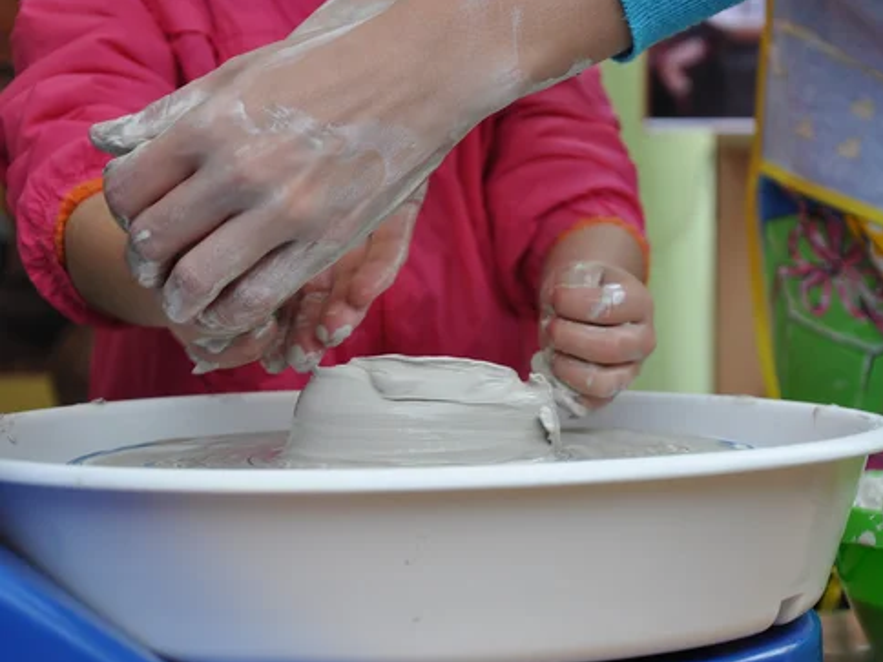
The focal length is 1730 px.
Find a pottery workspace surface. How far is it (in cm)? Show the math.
Pixel: (411, 422)
Edges: (77, 460), (728, 444)
Size in the image = √((728 - 77)² + (460 - 444)²) = 651 px
Physical size ≈ 32.4 cm
Distance = focal length · physical size / size in the image = 1730 · 32.4 / 651 = 86.1 cm
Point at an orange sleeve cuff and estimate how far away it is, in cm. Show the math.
Pixel: (619, 225)
Edges: (579, 221), (648, 250)
Size in the image = √((648 - 579)² + (250 - 221)²) = 75 px
Physical size ≈ 4.9 cm
Distance = focal length · physical size / size in the image = 1730 · 4.9 / 75 = 113.0 cm
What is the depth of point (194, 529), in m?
0.73
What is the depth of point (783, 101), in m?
1.17
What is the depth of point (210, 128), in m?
0.77
